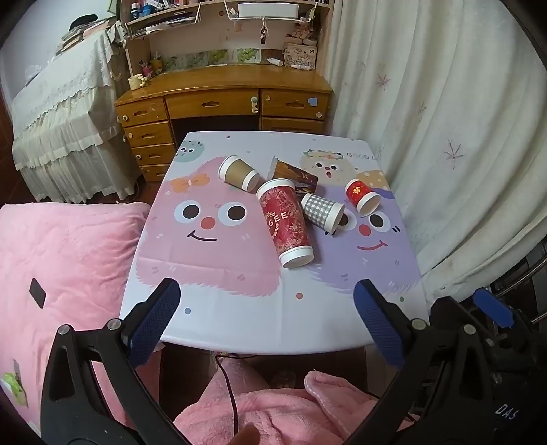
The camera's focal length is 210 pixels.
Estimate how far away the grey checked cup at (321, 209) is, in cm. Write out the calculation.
Physical span ≈ 6.7 cm
Edges: (316, 226), (325, 198)
Apparent span = sqrt((325 - 316)^2 + (226 - 198)^2) = 29 px
Depth = focal length * physical span / apparent span = 210 * 6.7 / 29 = 48.5 cm
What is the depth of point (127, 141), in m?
1.319
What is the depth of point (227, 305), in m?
0.379
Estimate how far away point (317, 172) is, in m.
0.627
